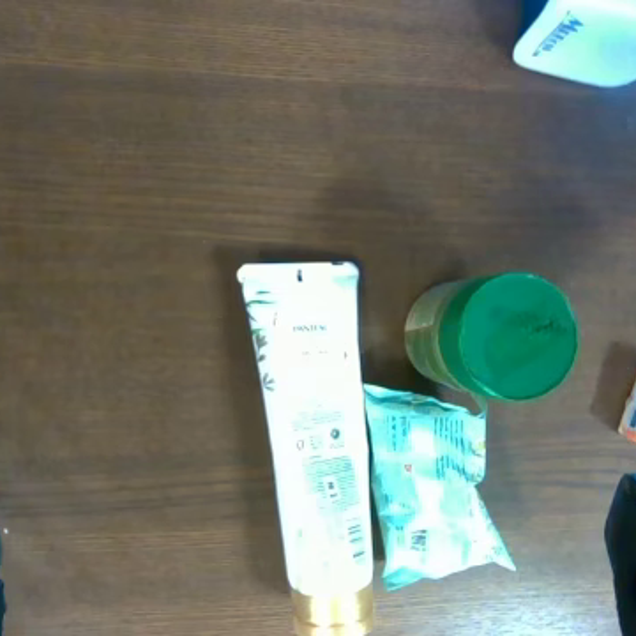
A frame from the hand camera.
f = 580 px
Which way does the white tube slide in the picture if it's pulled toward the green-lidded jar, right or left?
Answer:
right
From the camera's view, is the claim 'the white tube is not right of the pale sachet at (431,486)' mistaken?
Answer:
no
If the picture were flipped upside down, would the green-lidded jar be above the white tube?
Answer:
no
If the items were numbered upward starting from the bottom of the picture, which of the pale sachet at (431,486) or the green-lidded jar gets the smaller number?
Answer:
the pale sachet
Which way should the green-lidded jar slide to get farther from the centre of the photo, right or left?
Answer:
right
